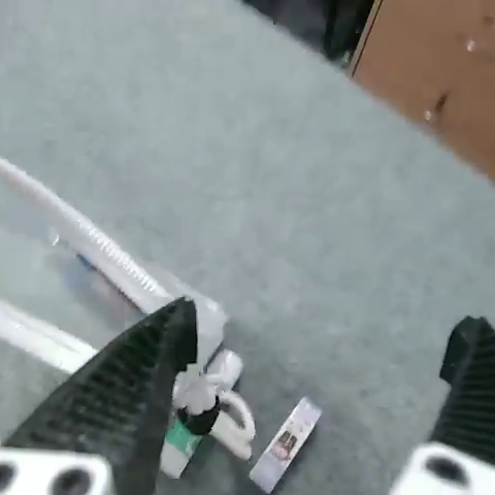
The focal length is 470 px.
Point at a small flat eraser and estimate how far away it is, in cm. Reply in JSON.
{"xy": [286, 447], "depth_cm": 29.1}
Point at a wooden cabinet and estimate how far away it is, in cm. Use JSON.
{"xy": [467, 73], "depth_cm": 105.3}
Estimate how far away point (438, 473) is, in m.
0.072
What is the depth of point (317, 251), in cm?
39.1
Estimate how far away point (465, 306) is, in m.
0.378
